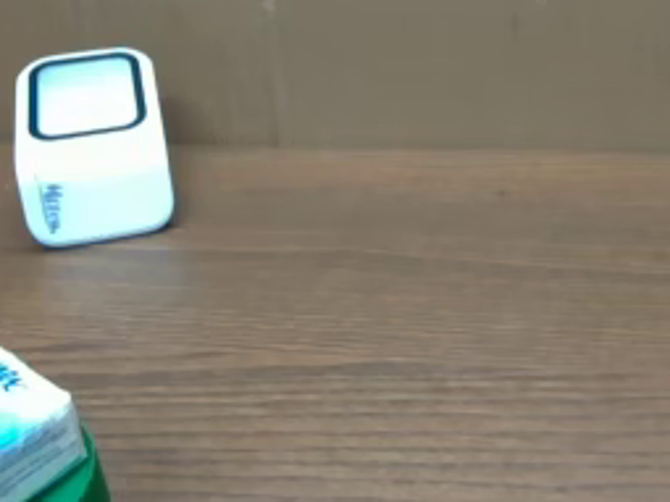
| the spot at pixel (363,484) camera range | 353 millimetres. |
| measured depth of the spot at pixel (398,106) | 627 millimetres. |
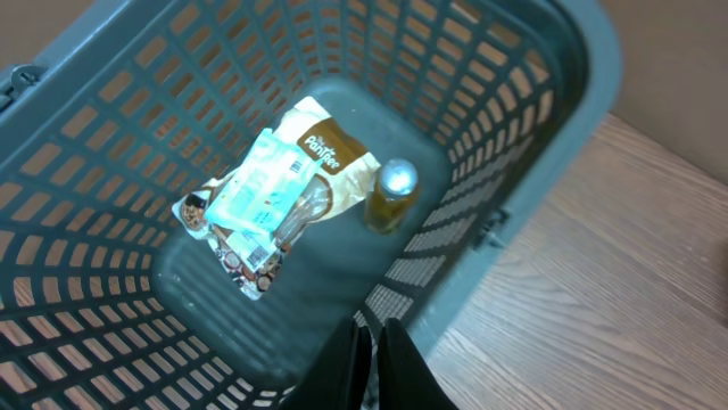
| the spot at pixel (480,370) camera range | 454 millimetres. |
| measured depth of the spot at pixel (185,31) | 299 millimetres. |
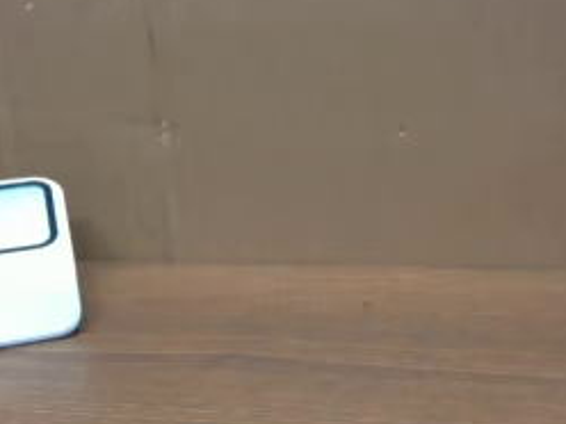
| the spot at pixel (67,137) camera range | 636 millimetres. |
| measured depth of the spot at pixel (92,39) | 605 millimetres. |
